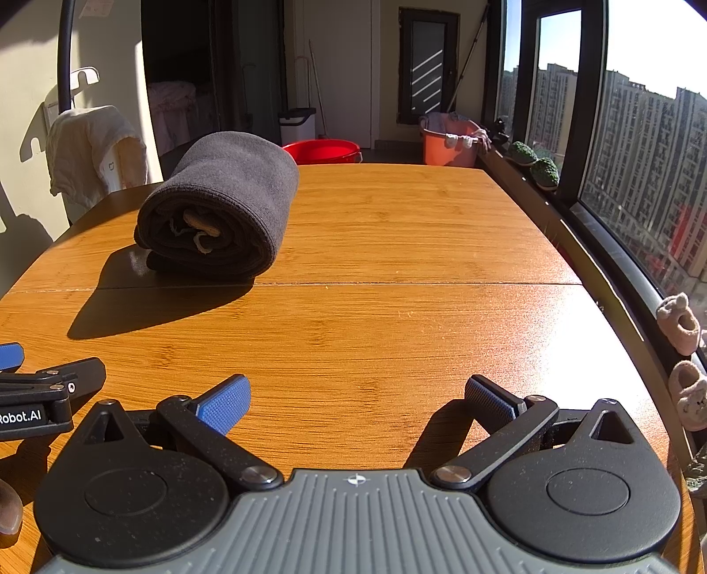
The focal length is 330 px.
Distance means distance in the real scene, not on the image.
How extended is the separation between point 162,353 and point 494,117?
2.445 m

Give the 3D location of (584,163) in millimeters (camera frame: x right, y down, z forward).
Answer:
(819, -494, 918)

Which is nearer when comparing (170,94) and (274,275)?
(274,275)

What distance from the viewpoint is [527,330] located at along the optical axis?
18.9 centimetres

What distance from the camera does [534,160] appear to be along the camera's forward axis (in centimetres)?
130.2

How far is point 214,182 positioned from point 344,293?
0.364ft

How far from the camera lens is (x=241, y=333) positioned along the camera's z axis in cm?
18.8

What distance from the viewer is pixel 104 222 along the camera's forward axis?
32.8 cm

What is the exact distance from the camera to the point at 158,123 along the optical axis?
1.476 metres

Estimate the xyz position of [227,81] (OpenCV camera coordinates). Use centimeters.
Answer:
(-70.8, -117.4, 139.4)

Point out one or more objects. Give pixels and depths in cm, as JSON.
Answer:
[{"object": "orange tub", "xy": [449, 141], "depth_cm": 167.2}]

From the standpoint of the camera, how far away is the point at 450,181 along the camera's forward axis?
0.383 meters

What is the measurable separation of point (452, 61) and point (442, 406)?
250.4 centimetres

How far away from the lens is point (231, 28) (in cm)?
118.9

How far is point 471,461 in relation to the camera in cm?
6.1

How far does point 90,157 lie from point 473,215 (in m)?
0.574

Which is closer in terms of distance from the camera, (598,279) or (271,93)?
(598,279)

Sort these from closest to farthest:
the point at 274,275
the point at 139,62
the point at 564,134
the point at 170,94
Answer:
the point at 274,275, the point at 139,62, the point at 564,134, the point at 170,94
